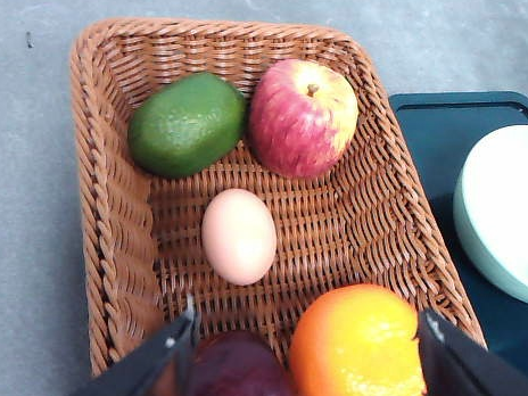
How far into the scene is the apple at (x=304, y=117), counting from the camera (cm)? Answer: 31.3 centimetres
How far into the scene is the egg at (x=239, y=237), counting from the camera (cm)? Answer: 29.5 centimetres
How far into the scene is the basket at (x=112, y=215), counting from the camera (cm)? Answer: 26.7 centimetres
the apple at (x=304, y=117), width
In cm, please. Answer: 6.9 centimetres
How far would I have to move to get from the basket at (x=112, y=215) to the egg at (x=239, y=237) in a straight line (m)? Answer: 0.069 metres
